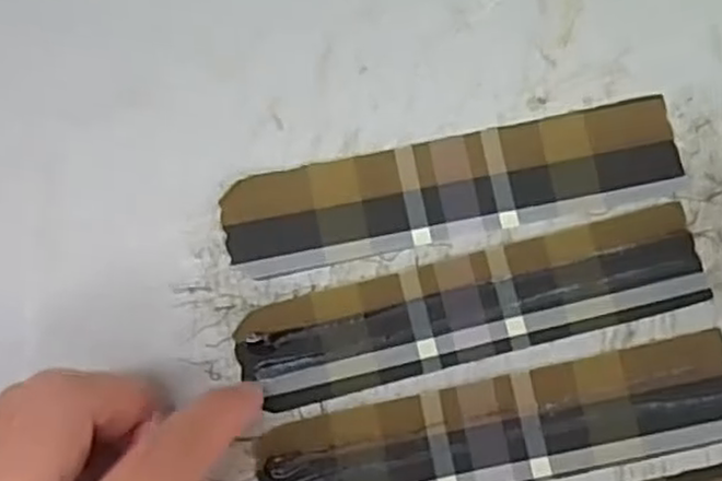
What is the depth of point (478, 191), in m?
0.245
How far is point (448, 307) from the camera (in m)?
0.240
